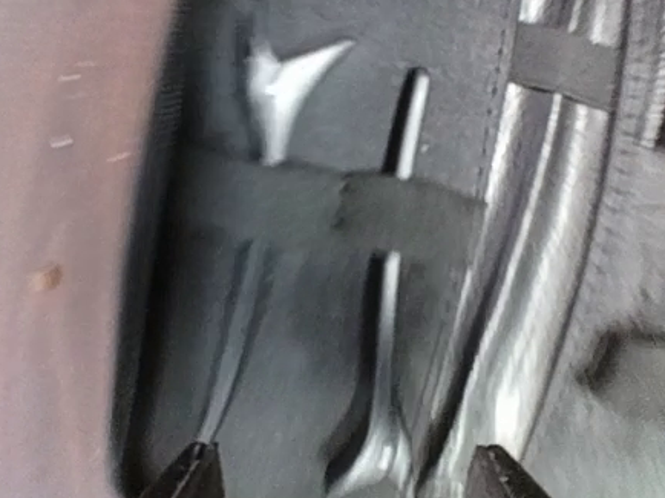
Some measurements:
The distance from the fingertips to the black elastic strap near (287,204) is 0.06 metres.
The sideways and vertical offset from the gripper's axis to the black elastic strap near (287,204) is 0.01 metres left and 0.04 metres up.
